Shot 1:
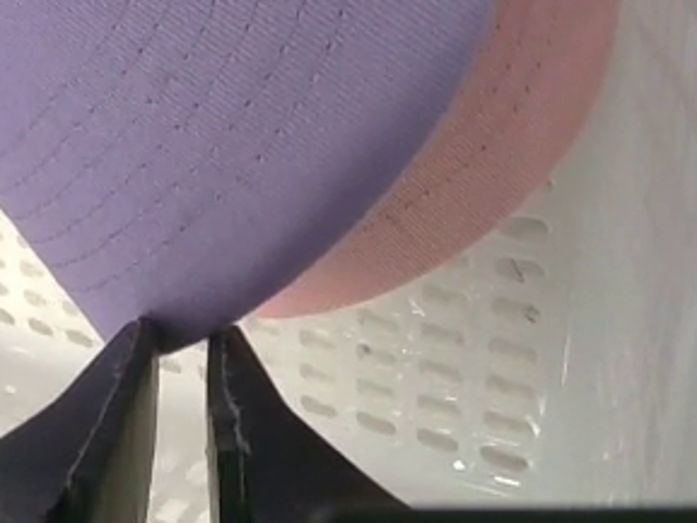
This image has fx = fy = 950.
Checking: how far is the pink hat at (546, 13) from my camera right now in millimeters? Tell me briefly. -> 164 mm from the camera.
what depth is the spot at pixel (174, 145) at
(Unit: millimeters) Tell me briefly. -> 151 mm.
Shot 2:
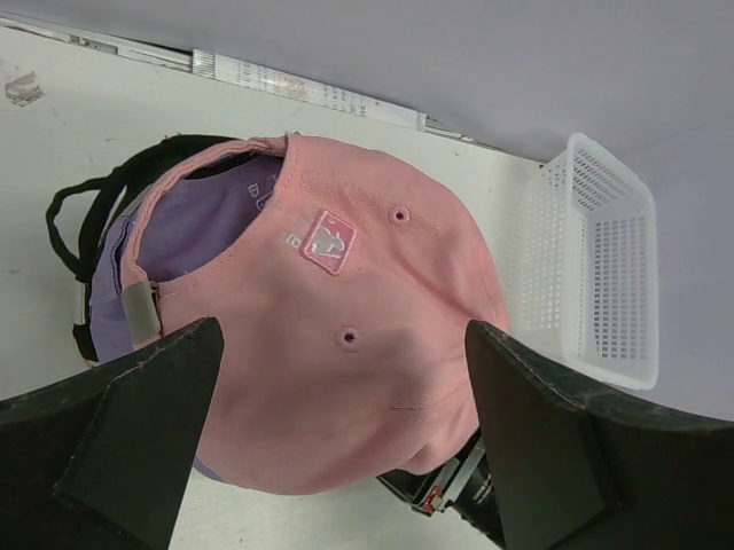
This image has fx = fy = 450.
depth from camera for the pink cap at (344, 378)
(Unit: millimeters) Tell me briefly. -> About 184 mm.
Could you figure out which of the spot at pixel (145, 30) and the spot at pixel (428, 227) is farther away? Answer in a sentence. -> It would be the spot at pixel (145, 30).
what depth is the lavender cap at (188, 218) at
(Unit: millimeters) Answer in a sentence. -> That's 190 mm.
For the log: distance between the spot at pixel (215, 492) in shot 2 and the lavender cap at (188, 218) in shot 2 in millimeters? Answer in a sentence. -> That's roughly 318 mm.
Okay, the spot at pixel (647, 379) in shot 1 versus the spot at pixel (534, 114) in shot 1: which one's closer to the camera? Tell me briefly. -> The spot at pixel (534, 114) in shot 1, I think.
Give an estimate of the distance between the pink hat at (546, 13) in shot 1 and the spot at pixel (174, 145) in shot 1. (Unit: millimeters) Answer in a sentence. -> I'd say 67 mm.
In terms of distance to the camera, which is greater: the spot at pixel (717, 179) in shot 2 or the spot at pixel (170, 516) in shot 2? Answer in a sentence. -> The spot at pixel (717, 179) in shot 2 is further.
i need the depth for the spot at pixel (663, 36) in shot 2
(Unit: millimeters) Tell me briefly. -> Roughly 492 mm.
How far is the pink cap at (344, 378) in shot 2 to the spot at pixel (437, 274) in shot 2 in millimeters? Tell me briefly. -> Around 58 mm, point to point.
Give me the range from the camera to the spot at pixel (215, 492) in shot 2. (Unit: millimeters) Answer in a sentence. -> I'd estimate 410 mm.
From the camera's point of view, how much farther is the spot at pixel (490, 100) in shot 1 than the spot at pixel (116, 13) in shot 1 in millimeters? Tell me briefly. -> Estimated 30 mm.
